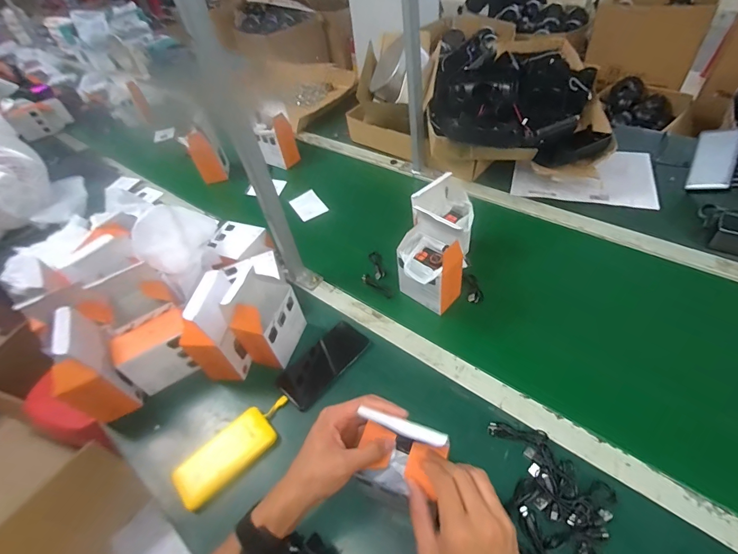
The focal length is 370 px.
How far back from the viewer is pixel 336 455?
0.394 m

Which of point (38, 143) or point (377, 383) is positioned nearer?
point (377, 383)

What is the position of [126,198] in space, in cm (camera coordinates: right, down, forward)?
(-57.4, -18.6, 88.3)

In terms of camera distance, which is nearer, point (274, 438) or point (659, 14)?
point (274, 438)

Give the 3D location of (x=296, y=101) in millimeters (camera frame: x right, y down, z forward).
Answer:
(-251, -609, 1293)

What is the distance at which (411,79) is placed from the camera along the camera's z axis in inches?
30.99

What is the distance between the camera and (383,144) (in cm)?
108.3

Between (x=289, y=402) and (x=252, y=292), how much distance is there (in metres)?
0.184

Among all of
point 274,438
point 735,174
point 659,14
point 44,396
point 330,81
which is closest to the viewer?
point 274,438

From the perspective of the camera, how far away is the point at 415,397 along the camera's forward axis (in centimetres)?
58.0

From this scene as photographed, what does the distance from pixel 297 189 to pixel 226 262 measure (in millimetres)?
317

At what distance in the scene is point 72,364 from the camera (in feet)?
1.693

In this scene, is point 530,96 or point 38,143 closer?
point 530,96

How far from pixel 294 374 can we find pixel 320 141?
2.536 feet

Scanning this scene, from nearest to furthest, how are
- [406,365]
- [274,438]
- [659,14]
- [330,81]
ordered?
[274,438] → [406,365] → [330,81] → [659,14]

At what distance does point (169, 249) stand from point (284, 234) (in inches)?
8.15

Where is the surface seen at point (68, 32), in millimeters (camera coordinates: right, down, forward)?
(-1465, -1191, 1818)

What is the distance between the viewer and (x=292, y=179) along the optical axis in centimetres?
101.2

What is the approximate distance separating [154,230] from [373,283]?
1.305 ft

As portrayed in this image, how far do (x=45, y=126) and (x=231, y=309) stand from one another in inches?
55.84

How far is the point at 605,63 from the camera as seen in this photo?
199.3 centimetres

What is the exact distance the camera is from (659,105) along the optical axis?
170.4 centimetres

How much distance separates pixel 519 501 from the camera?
1.494ft
